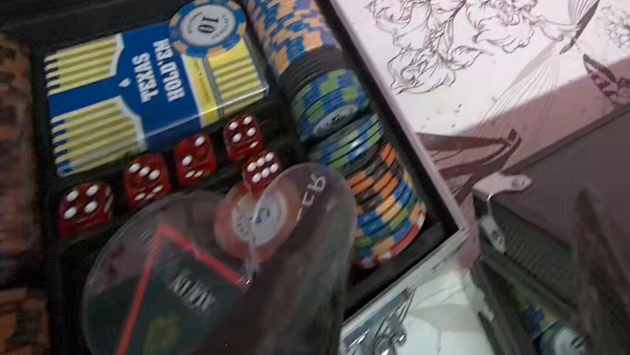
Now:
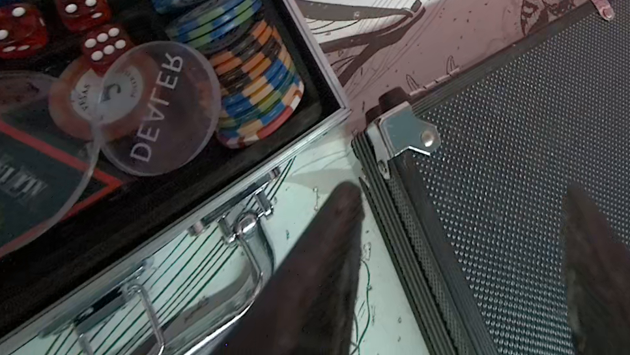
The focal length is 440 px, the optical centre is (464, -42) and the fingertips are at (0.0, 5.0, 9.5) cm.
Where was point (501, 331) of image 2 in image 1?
out of view
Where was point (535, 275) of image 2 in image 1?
out of view
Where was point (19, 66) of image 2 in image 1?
[196, 189]
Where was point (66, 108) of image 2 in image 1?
[227, 229]
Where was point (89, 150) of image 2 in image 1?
[246, 269]
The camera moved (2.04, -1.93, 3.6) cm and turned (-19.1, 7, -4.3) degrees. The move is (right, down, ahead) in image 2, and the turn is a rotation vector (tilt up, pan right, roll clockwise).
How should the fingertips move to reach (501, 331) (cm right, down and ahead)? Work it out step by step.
Same point in image 1: out of view, so can't triangulate
Estimated depth ≈ 17.9 cm
Right of the camera ≈ 1.5 cm
Down from the camera ≈ 14.2 cm
From the fingertips = (right, down, depth) − fingertips = (1.5, 14.2, 17.9) − (0.0, 5.0, 9.5) = (1.5, 9.2, 8.4) cm
Would closing now pinch that exact spot? no
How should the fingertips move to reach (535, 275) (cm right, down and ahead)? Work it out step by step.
Same point in image 1: out of view, so can't triangulate
Estimated depth ≈ 19.2 cm
Right of the camera ≈ 3.1 cm
Down from the camera ≈ 13.0 cm
From the fingertips = (right, down, depth) − fingertips = (3.1, 13.0, 19.2) − (0.0, 5.0, 9.5) = (3.1, 8.0, 9.7) cm
Would closing now pinch that exact spot? no
